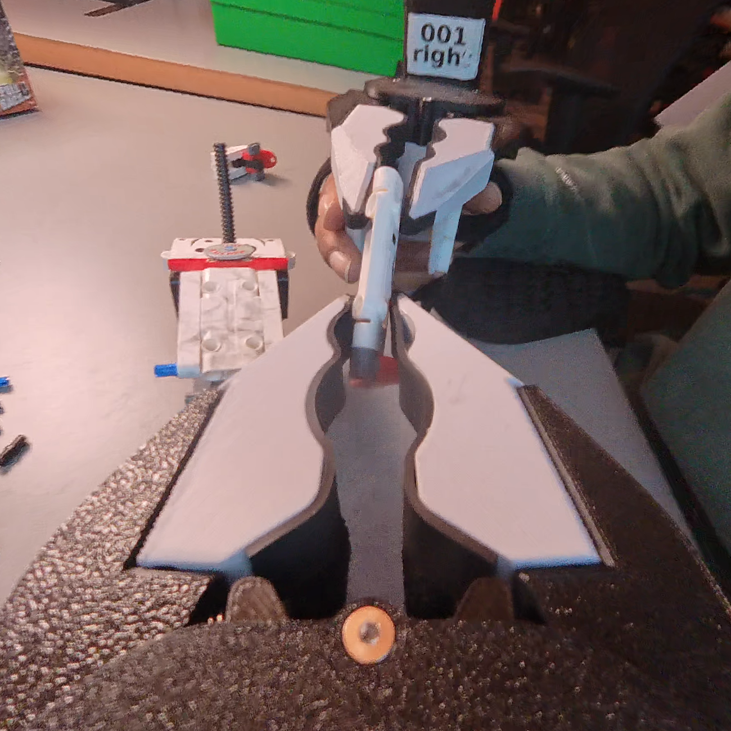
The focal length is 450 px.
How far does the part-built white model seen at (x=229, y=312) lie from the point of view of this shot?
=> 0.189m
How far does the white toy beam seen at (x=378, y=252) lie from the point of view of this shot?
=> 0.134m
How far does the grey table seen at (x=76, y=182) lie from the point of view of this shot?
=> 0.403m
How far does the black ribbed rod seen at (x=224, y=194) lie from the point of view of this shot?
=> 0.255m
